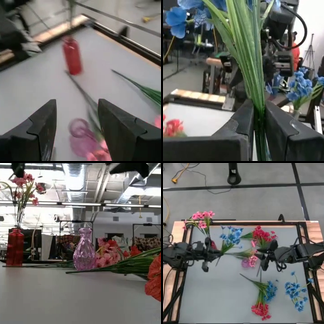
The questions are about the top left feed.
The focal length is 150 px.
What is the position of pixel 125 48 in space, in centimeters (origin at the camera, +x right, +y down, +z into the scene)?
(17.0, -12.1, 57.7)

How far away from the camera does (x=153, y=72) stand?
482mm

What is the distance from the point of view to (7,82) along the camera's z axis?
21.02 inches

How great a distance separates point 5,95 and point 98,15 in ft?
8.91

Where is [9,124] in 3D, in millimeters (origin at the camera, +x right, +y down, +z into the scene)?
(-212, 133, 411)

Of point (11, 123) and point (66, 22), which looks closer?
point (11, 123)

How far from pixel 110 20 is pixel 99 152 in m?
2.62

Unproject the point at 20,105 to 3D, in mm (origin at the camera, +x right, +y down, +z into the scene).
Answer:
(-196, 83, 453)

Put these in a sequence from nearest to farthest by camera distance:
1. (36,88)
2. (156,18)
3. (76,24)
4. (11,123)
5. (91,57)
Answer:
(11,123)
(36,88)
(91,57)
(76,24)
(156,18)

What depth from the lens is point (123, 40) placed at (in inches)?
23.57

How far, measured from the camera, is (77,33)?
697 millimetres

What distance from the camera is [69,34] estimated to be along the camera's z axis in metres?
0.71

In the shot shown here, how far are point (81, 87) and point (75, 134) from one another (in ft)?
0.72

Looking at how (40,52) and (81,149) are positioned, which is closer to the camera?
(81,149)

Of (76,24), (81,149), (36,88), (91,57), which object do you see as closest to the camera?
(81,149)

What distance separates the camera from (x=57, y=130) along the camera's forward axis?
0.38m

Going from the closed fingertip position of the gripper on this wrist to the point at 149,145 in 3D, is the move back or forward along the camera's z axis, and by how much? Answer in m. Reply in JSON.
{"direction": "back", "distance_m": 0.056}

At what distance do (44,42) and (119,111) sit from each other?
65.7 cm

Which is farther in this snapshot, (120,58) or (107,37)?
(107,37)

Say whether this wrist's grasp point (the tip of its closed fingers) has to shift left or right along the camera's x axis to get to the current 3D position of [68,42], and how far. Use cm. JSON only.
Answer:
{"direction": "left", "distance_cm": 3.7}

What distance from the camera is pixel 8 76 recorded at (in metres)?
0.56

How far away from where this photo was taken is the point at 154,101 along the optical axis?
0.40 meters

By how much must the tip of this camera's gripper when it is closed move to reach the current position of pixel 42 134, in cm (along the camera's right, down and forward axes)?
(-1.4, 0.4, -4.9)

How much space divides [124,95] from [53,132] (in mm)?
376

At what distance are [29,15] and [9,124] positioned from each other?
333.1cm

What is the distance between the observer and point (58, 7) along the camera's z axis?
3223 millimetres

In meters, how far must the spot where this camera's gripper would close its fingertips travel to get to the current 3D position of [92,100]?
0.33
